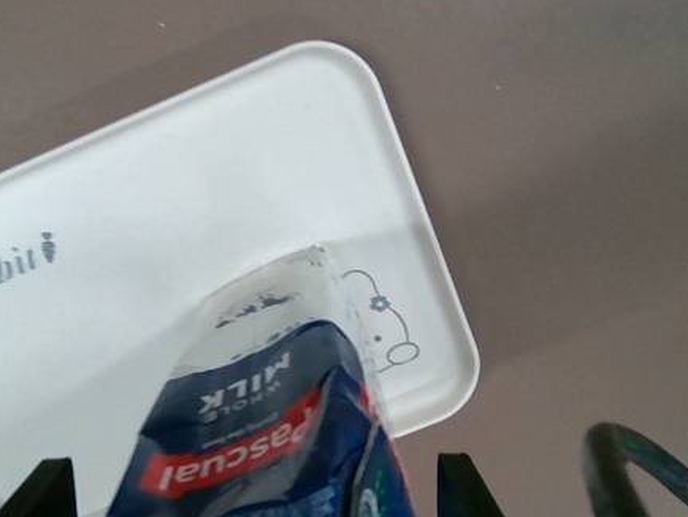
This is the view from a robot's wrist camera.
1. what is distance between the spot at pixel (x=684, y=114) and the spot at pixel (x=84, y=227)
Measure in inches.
12.5 inches
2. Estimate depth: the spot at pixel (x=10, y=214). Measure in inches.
12.0 inches
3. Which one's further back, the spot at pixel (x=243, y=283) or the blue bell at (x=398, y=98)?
blue bell not visible
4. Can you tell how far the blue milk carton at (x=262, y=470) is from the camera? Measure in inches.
5.8 inches
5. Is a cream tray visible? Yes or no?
yes
